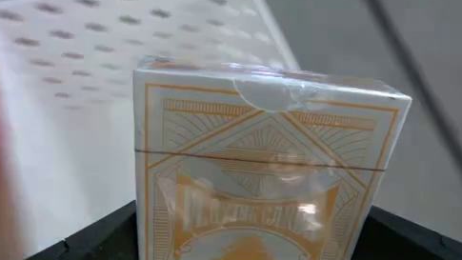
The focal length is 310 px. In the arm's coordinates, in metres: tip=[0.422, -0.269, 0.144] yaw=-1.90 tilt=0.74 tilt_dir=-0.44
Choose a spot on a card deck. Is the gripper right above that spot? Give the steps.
Card deck: pixel (264, 192)
Where the gripper would land: (249, 216)
Gap right in the image: about 0.000 m
Gap up in the image: about 0.002 m
Image right, in the arm's axes = (cos(yaw), sin(yaw)) = (cos(-1.90), sin(-1.90)) = (-0.323, -0.946)
Image up, in the arm's axes = (-sin(yaw), cos(yaw)) = (0.946, -0.323)
Move = gap right * image right + gap up * image up = 0.000 * (-0.323, -0.946) + 0.002 * (0.946, -0.323) = (0.002, -0.001) m
New position = tip + move = (0.422, -0.269) + (0.002, -0.001) = (0.424, -0.270) m
Length of the move = sqrt(0.002^2 + (-0.001)^2) = 0.002 m
Lined up (within 0.02 m)? 0.002 < 0.02, so yes
